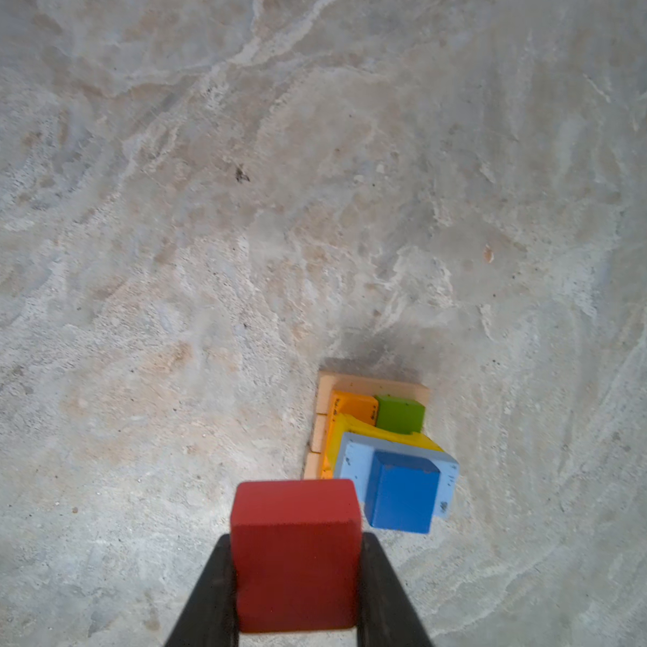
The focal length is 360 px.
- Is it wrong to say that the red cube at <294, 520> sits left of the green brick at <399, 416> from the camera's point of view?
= no
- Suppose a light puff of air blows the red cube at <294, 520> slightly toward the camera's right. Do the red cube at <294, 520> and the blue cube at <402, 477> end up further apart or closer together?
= closer together
